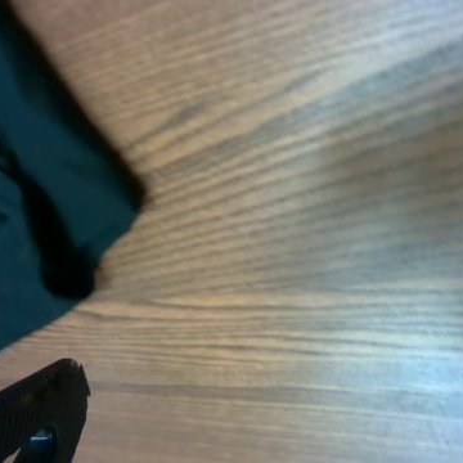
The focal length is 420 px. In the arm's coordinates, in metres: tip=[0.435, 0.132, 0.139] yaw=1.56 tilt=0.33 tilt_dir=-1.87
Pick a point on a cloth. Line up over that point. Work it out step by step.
Cloth: pixel (8, 205)
Going straight down, the gripper lands at: (365, 211)
Offset right in the image ≈ -0.233 m
Offset up in the image ≈ -0.013 m
Image right, in the arm's axes = (cos(yaw), sin(yaw)) = (cos(1.56), sin(1.56)) = (0.011, 1.000)
Image up, in the arm's axes = (-sin(yaw), cos(yaw)) = (-1.000, 0.011)
Move = offset right × image right + offset up × image up = -0.233 × (0.011, 1.000) + (-0.013) × (-1.000, 0.011) = (0.010, -0.233) m
Goal = tip + move = (0.435, 0.132) + (0.010, -0.233) = (0.445, -0.101) m
Length of the move = √(0.010² + (-0.233)²) = 0.233 m
Lined up before the move (within 0.02 m)? 0.233 ≥ 0.02, so no
